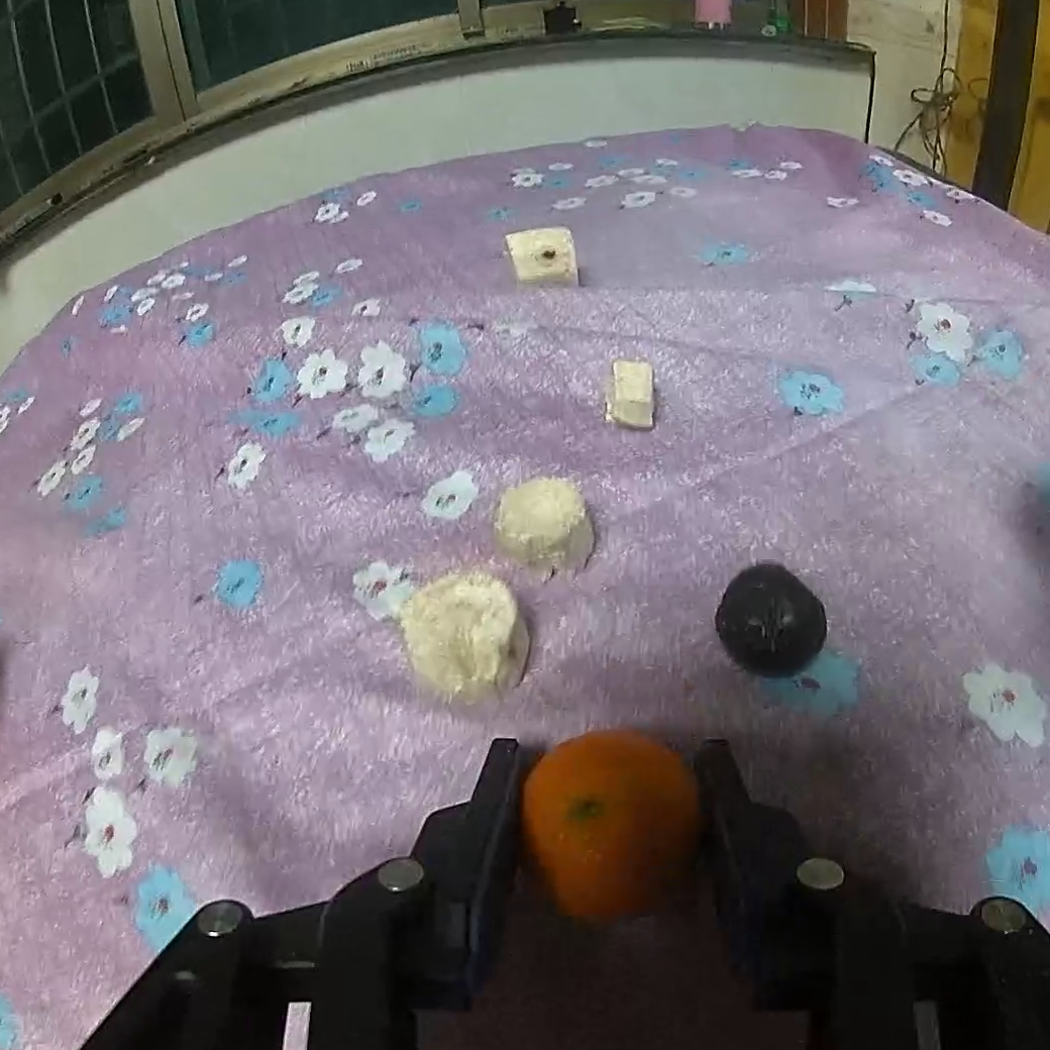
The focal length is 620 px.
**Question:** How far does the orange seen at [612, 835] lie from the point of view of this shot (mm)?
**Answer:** 91 mm

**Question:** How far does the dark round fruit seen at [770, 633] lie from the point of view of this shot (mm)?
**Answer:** 125 mm

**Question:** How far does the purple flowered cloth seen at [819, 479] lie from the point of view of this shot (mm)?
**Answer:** 170 mm

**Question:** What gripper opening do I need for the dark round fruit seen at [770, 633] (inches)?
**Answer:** 1.0 in

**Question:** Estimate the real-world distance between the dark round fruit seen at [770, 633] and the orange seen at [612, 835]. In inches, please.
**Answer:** 2.2 in

